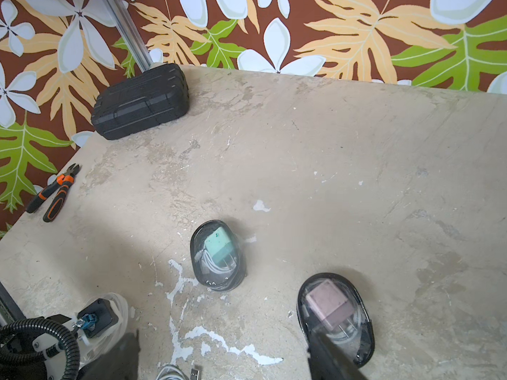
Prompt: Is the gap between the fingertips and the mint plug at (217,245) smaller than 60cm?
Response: Yes.

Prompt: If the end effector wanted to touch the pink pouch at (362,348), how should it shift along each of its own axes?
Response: 15.4cm right, 15.9cm down and 11.3cm forward.

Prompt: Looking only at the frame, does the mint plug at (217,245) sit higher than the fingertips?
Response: Yes.

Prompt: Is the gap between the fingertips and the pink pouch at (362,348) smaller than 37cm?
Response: Yes.

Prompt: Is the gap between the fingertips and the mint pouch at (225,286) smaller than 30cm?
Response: Yes.

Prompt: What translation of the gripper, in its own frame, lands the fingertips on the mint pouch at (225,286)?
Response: 0.3cm right, 15.9cm down and 20.3cm forward.

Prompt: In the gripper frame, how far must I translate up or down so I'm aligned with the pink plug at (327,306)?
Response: 14.0cm down.

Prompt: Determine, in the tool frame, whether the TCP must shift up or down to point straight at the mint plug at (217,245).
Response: Down.

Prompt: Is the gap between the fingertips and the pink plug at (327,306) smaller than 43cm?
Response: Yes.

